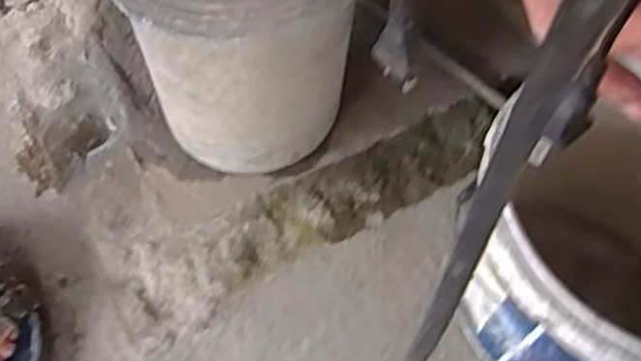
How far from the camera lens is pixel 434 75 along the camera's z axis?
3.395 feet

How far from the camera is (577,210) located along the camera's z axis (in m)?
0.957

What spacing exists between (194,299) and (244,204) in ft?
0.448

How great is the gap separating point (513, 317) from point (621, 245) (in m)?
0.294

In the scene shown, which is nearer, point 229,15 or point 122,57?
point 229,15

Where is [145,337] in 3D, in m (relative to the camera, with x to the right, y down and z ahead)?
(-0.216, 0.190, 0.898)

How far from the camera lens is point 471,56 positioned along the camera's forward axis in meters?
1.051

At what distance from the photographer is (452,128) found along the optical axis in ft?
3.384

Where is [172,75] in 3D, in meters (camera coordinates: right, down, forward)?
(-0.168, -0.119, 0.796)

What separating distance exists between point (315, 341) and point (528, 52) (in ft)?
1.655

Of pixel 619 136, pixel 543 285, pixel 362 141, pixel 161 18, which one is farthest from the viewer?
pixel 362 141

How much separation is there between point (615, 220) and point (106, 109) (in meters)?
0.701

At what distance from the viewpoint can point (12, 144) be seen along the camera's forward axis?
39.79 inches

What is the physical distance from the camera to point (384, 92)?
1045 millimetres

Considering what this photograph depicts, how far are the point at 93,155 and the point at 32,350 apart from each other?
0.271 m

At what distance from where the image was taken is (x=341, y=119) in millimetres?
1011

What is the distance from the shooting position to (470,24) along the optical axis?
104.9 centimetres

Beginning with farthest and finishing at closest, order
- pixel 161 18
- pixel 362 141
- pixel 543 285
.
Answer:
pixel 362 141 → pixel 161 18 → pixel 543 285

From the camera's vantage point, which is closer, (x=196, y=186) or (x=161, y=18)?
(x=161, y=18)

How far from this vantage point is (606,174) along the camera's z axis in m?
0.909

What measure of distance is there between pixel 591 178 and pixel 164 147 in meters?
0.561

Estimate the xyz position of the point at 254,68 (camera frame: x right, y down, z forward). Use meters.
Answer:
(-0.070, -0.119, 0.746)

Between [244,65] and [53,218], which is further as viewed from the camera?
[53,218]
